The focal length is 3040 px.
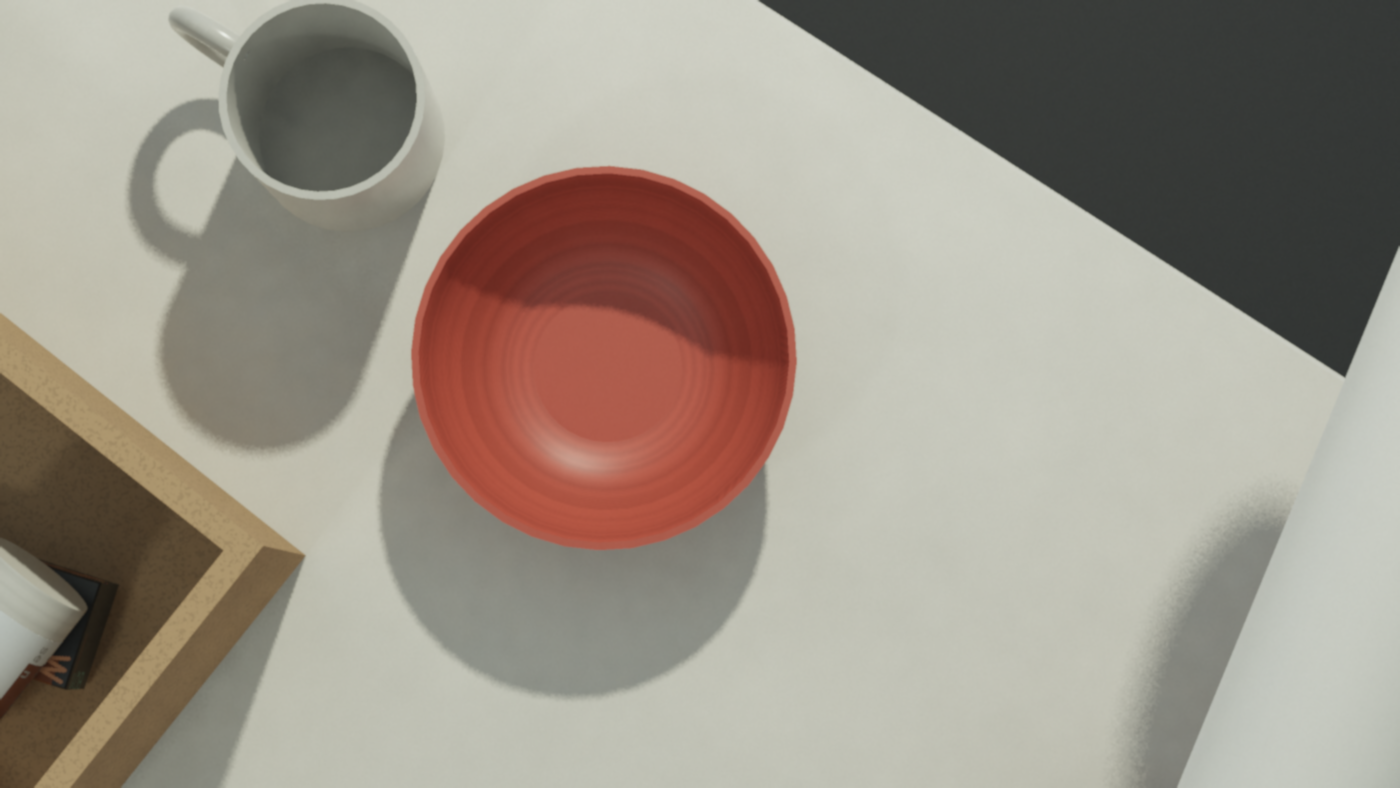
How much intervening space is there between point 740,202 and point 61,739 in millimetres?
348

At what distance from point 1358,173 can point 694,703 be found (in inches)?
42.95

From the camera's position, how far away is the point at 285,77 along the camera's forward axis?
1.240 metres

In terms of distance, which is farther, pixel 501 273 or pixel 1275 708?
pixel 501 273

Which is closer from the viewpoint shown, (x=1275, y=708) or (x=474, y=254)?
(x=1275, y=708)

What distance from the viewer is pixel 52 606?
1141mm

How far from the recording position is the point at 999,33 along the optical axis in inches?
85.60

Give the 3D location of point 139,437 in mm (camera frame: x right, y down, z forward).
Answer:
(-213, 17, 1157)

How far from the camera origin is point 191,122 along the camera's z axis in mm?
1242

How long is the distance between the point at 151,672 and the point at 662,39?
1.107ft

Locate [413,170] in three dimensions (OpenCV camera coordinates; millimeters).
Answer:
(-111, -87, 1184)

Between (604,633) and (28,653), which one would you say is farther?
(604,633)

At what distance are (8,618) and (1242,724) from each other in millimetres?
692

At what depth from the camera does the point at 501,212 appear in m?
1.192

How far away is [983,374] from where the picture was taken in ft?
4.046

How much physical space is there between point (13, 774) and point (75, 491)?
116 millimetres

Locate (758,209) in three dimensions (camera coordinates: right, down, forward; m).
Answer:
(0.024, -0.075, 1.239)

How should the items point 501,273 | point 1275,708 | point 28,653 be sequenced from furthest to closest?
point 501,273 → point 28,653 → point 1275,708

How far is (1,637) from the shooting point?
1.137 meters

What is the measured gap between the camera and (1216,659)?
1.224 meters

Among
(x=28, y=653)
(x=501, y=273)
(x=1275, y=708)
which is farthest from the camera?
(x=501, y=273)

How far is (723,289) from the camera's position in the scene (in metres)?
1.217
